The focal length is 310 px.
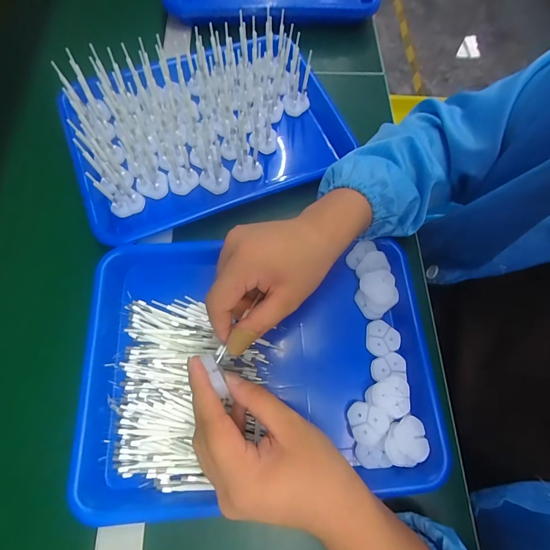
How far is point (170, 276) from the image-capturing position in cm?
34.0

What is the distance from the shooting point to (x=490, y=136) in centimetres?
29.0

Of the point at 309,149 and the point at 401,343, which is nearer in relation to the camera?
the point at 401,343

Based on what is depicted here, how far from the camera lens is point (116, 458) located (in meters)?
0.276

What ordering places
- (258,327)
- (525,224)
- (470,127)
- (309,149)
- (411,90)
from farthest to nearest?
(411,90)
(309,149)
(470,127)
(525,224)
(258,327)

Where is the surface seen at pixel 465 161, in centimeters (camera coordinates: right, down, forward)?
(19.3, -11.5, 31.1)

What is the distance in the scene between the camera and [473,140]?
0.301 metres

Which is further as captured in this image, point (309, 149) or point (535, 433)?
point (309, 149)

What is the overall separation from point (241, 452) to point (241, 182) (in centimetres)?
30.1

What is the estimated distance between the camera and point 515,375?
0.968ft

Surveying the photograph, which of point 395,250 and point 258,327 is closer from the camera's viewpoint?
point 258,327

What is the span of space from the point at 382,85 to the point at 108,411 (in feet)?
1.852

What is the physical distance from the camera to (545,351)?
28.0cm

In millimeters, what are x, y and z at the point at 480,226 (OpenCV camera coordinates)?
(210, -49, 313)

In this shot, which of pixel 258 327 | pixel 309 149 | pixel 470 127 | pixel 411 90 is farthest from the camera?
pixel 411 90

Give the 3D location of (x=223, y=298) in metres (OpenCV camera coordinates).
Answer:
(-0.039, 0.018, 0.233)

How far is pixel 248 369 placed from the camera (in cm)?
30.9

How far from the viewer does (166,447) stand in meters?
0.275

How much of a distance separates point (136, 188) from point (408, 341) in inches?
14.06

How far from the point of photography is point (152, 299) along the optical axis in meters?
0.331

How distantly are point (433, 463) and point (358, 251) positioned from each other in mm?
214

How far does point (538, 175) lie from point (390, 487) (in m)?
0.287

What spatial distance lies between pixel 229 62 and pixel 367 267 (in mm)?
330
